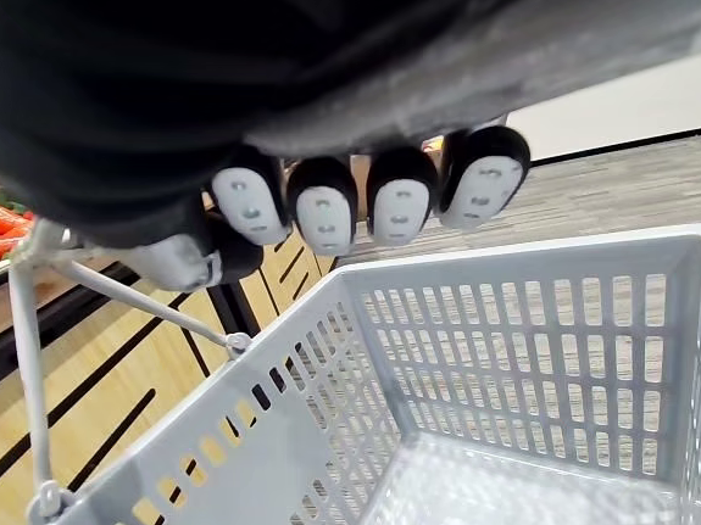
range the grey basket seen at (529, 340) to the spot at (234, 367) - 19.9 cm
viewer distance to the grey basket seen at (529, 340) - 25.9 cm
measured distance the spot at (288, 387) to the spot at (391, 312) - 10.8 cm
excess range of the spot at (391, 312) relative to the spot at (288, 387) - 5.7 cm
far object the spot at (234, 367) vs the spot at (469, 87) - The spot at (234, 367)
